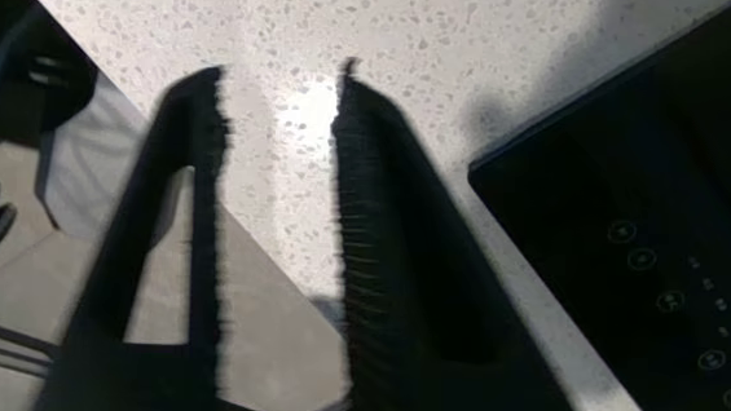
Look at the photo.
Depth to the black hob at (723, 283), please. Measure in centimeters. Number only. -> 43.5
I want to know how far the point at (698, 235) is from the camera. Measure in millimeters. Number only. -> 421
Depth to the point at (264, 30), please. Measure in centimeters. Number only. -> 35.9
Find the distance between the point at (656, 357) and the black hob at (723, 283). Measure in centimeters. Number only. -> 5.0
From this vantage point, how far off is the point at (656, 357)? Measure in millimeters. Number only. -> 455
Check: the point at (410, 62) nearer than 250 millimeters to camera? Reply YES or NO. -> NO.
